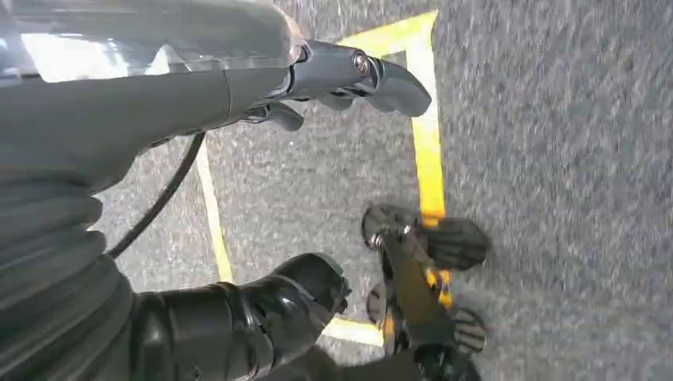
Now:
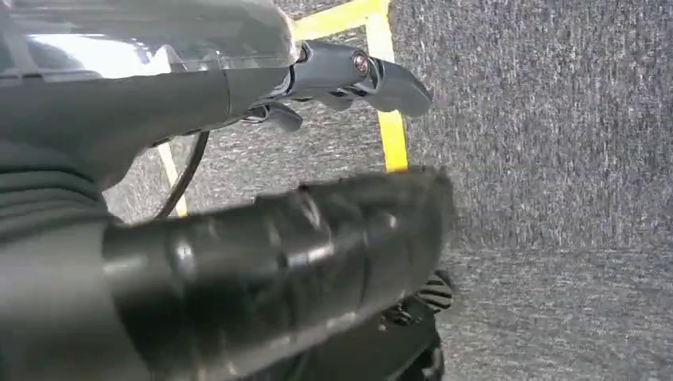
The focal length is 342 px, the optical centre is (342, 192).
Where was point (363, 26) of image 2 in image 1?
[404, 51]
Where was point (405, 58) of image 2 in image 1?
[447, 83]
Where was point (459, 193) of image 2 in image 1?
[497, 229]
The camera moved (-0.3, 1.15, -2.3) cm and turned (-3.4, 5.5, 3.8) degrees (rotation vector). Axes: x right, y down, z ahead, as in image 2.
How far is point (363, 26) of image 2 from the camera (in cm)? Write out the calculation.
Same point in image 1: (404, 51)
Lens distortion: small
Corrected for the turn = (404, 51) rotated by (3.4, -5.5, -3.8) degrees = (362, 26)
Parallax in x = 362 - 363 = -1 px, too small to triangulate
Depth ≈ 64.2 cm
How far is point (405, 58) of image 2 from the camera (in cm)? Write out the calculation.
Same point in image 1: (447, 83)
Lens distortion: small
Corrected for the turn = (447, 83) rotated by (3.4, -5.5, -3.8) degrees = (406, 57)
Parallax in x = 406 - 405 = 1 px, too small to triangulate
Depth ≈ 61.5 cm
